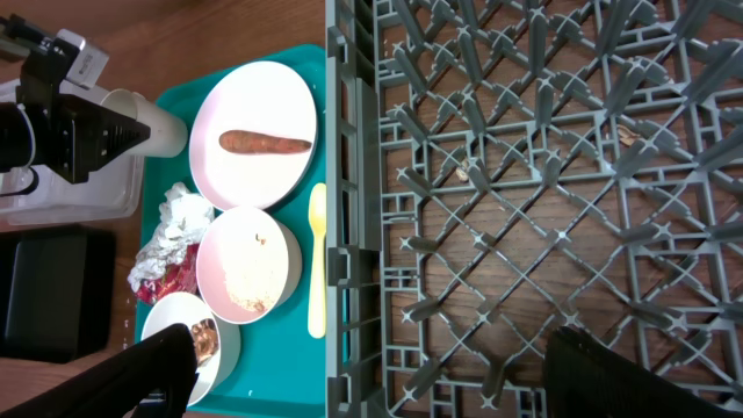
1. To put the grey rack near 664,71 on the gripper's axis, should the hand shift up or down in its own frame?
up
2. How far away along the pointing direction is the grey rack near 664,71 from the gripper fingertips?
about 232mm
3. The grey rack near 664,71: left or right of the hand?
right
